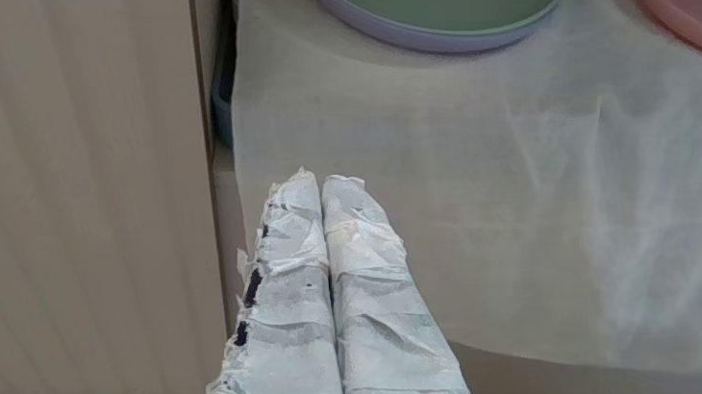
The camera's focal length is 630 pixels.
1. From this vantage point, how far off is pixel [213, 89]? Roughly is fine.
15 in
2. In this picture, how far from the camera is pixel [577, 256]? Roughly is fine.
19 in
3. the depth at pixel [457, 31]? Roughly is fine.
17 in
